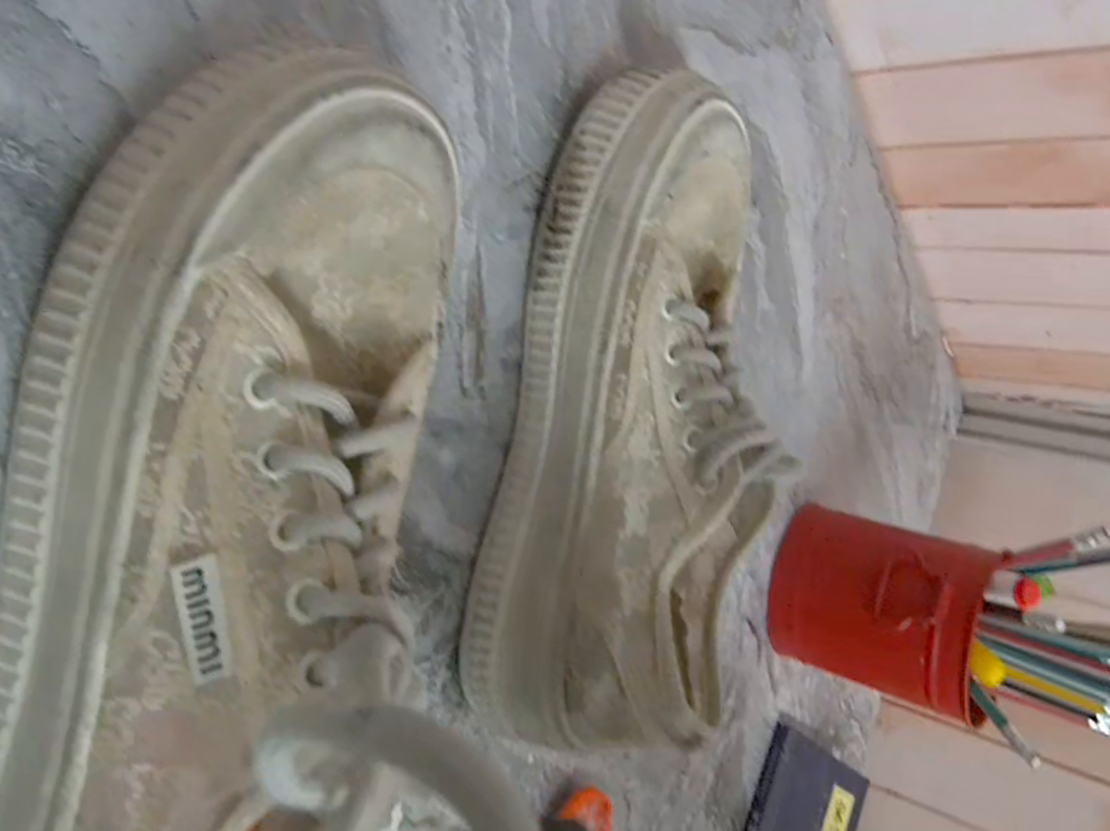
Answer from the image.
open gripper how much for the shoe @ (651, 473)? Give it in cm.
I'd put it at 9.3 centimeters.
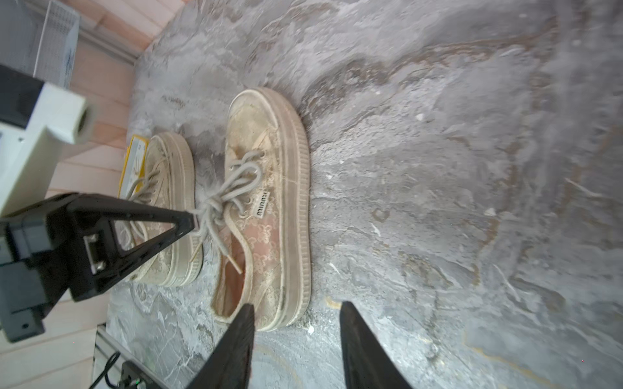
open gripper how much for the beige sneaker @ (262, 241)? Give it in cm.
I'd put it at 10.0 centimeters.
